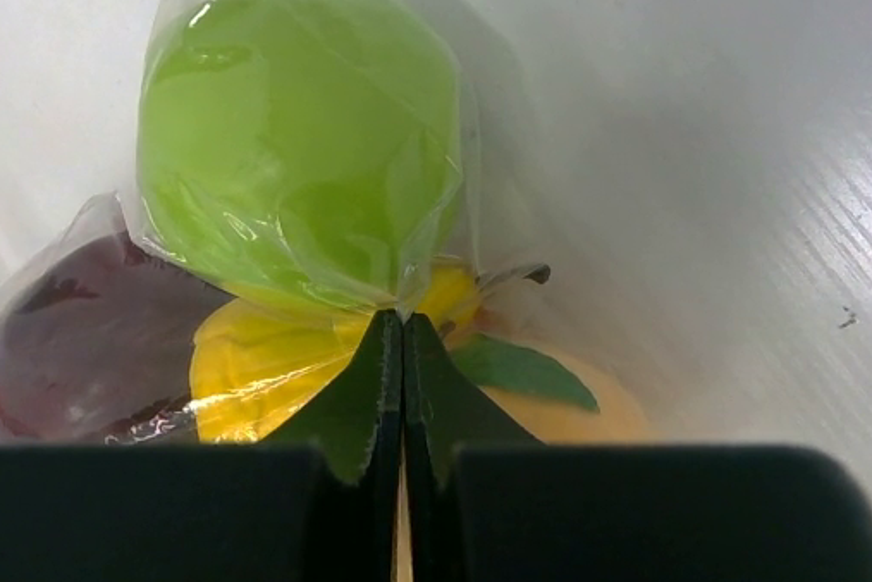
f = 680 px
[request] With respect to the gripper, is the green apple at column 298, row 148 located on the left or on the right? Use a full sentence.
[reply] Compared with the jaws, the green apple at column 298, row 148 is off to the left.
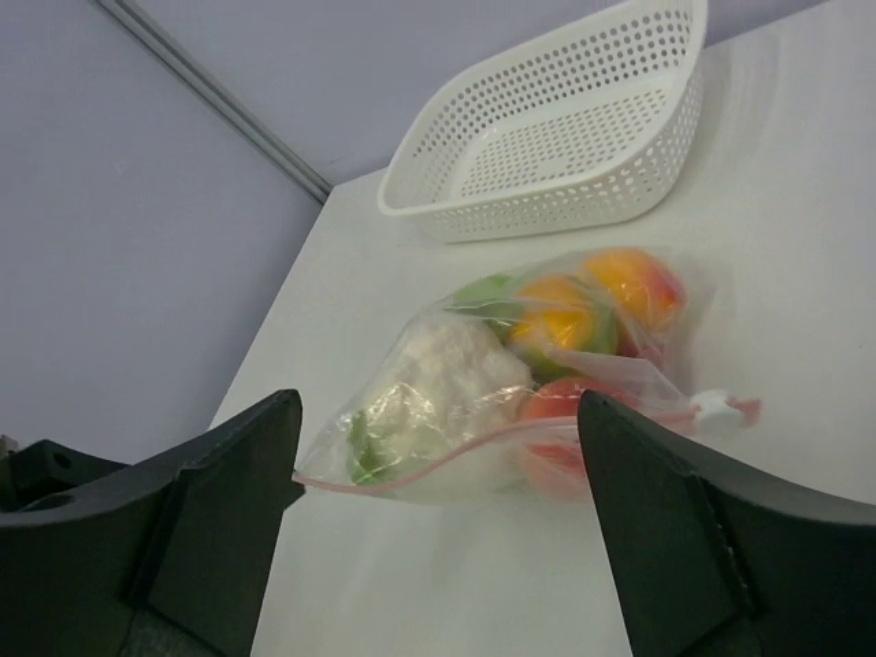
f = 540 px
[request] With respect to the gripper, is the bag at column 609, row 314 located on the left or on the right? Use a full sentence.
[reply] Compared with the jaws, the bag at column 609, row 314 is off to the right.
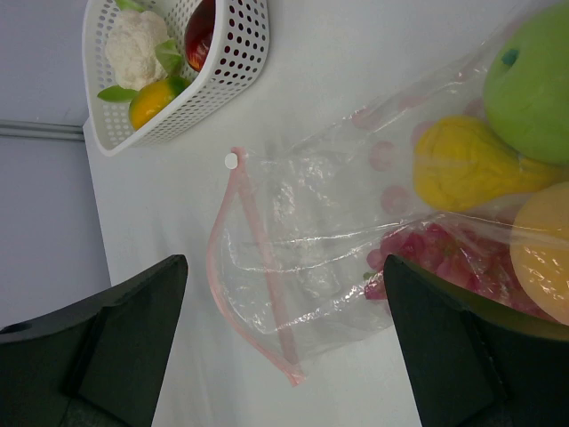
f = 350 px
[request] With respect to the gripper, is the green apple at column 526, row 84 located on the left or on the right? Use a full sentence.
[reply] Compared with the jaws, the green apple at column 526, row 84 is off to the right.
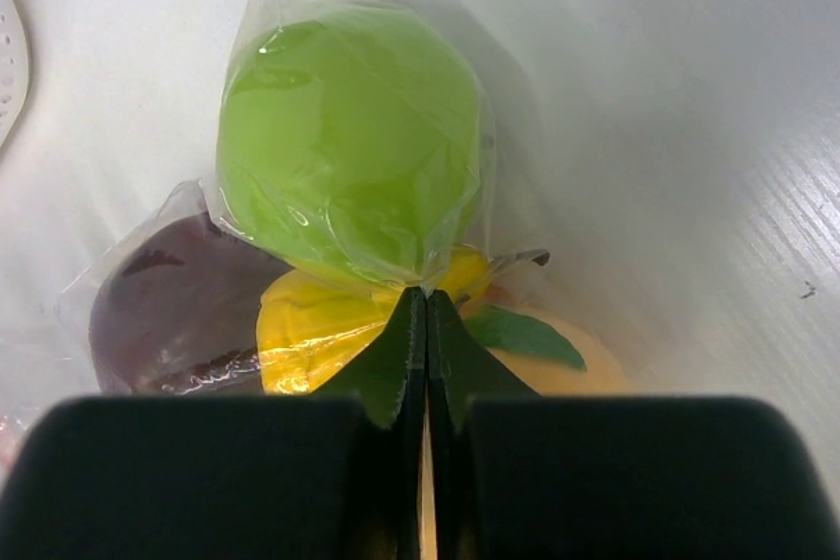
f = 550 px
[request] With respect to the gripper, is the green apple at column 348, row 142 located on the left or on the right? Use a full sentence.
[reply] Compared with the jaws, the green apple at column 348, row 142 is off to the left.
